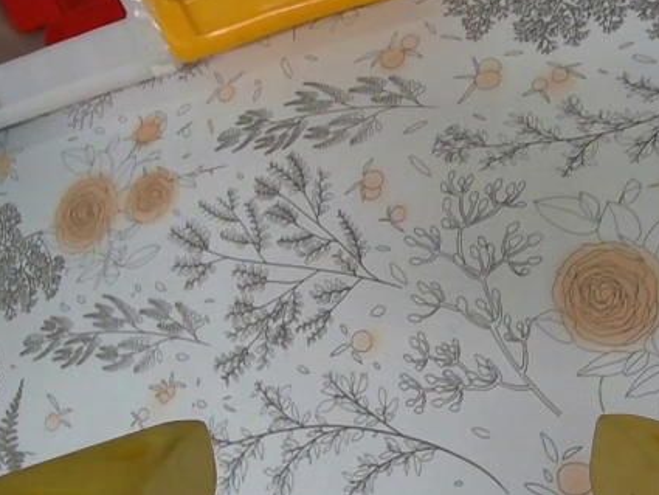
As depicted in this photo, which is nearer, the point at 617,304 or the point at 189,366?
the point at 617,304

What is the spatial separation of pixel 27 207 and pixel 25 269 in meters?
0.04

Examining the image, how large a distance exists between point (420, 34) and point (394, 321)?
5.20 inches

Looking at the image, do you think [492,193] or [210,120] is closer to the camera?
[492,193]

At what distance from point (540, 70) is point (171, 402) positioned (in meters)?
0.22

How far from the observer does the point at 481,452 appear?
0.717 feet

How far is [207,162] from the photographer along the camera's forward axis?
0.31m

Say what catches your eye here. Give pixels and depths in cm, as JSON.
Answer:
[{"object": "white bin", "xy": [51, 76], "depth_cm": 30.9}]

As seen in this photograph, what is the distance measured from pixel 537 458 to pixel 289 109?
0.19 metres

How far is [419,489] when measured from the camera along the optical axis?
225 mm

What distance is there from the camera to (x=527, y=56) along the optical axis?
0.814 feet

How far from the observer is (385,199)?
0.26 metres

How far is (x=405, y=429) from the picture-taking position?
23.2 cm

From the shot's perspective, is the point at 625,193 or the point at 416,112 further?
the point at 416,112

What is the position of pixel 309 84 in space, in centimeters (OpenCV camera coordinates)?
(-0.9, -7.9, 29.2)

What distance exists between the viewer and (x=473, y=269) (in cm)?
23.6

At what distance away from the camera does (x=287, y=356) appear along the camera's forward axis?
0.26 meters

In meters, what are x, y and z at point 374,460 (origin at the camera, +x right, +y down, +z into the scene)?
(0.018, 0.081, 0.235)
